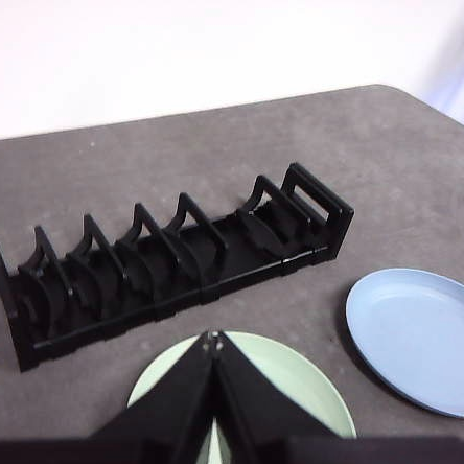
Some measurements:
The black plate rack located at (71, 302) sits on which side of the fingers, left or right? Answer: Left.
Self-check: in my camera frame, up or down to aim at the pale green plate located at (294, 375)? Answer: Down.
Project the fingertip-to-pale green plate located at (294, 375) vector onto the approach axis: how long is it in m? Answer: 0.275 m.
How far forward must the end effector still travel before its fingertips draw level with the black plate rack located at (71, 302) in m? Answer: 0.274 m.
Left of the end effector or right of it, where's the pale green plate located at (294, 375)? Answer: Right.
